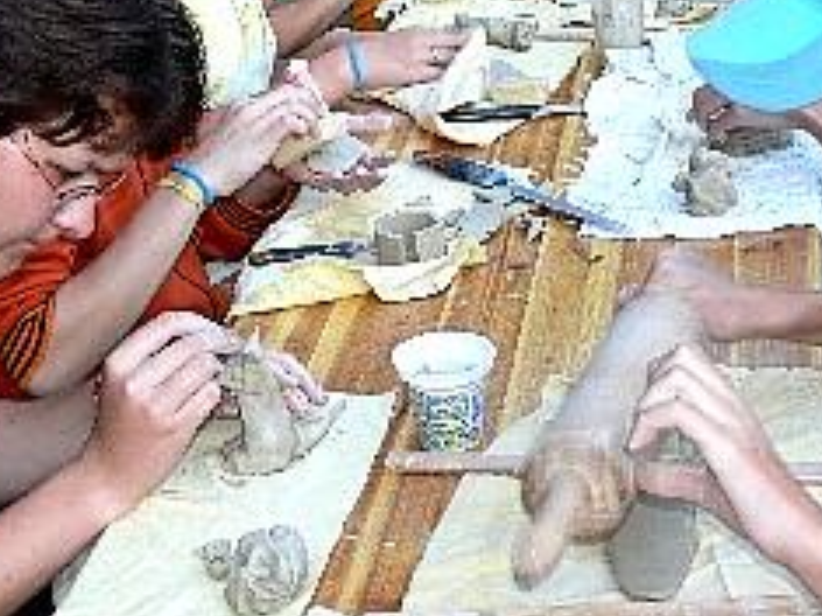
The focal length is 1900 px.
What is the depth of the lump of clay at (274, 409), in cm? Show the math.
Edge pixels: (257, 334), (257, 476)
Physical size ≈ 17.9 cm
Size in the image = 476 − 334 = 142 px
Depth = focal length × physical size ÷ size in the image = 1900 × 17.9 ÷ 142 = 239.5 cm
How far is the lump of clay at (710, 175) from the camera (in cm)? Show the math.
Edge pixels: (706, 145), (706, 216)
Physical size ≈ 11.6 cm
Size in the image = 216 − 145 = 71 px
Depth = focal length × physical size ÷ size in the image = 1900 × 11.6 ÷ 71 = 310.4 cm
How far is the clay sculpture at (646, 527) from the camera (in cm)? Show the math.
Edge pixels: (694, 448), (623, 595)
Physical size ≈ 18.2 cm
Size in the image = √((694 − 623)² + (595 − 448)²) = 163 px
Depth = focal length × physical size ÷ size in the image = 1900 × 18.2 ÷ 163 = 212.1 cm
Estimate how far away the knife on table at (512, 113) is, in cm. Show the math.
Edge pixels: (442, 112), (585, 112)
Physical size ≈ 26.7 cm
Size in the image = 585 − 442 = 143 px
Depth = focal length × physical size ÷ size in the image = 1900 × 26.7 ÷ 143 = 354.8 cm
